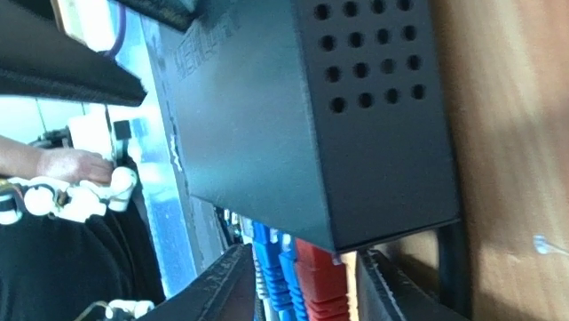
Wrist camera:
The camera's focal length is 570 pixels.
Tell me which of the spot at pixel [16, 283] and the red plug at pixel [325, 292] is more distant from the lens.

The spot at pixel [16, 283]

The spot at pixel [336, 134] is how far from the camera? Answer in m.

About 0.094 m

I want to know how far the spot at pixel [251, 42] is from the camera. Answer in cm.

About 11.7 cm

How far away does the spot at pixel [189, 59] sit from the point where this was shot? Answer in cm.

About 18.6 cm

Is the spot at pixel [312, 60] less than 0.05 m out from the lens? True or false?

False

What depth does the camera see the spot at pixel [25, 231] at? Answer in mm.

About 934 mm

